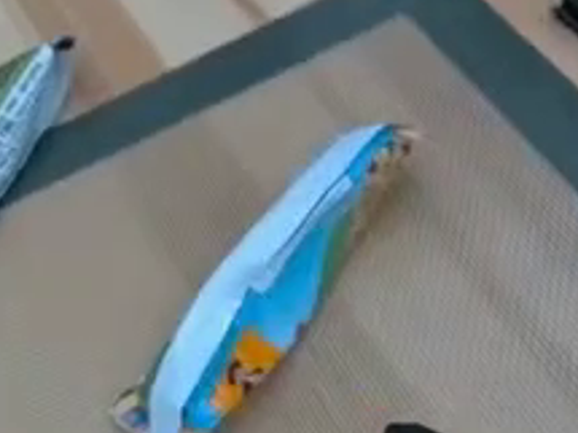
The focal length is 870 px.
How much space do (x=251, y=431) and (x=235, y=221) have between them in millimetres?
77

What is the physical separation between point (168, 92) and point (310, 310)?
11.3 centimetres

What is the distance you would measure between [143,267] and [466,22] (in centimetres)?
15.0

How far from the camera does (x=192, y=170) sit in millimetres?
321

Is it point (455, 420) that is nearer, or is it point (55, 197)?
point (455, 420)

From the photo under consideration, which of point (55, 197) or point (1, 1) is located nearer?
point (55, 197)

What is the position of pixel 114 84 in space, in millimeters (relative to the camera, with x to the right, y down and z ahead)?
(-70, -52, 347)

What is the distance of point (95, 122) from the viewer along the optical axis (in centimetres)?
33.6

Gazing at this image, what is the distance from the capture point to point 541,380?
272 millimetres

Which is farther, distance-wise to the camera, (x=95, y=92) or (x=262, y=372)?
(x=95, y=92)

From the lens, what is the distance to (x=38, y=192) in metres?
0.32

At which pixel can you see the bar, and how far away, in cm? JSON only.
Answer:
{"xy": [267, 297], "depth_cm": 26.8}

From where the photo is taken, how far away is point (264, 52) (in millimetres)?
350

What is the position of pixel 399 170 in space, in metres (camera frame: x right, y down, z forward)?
(0.034, -0.014, 0.313)

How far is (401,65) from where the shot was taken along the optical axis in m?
0.34

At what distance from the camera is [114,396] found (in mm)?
271

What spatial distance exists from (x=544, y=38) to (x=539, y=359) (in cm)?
12.5

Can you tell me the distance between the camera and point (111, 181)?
32.0 cm
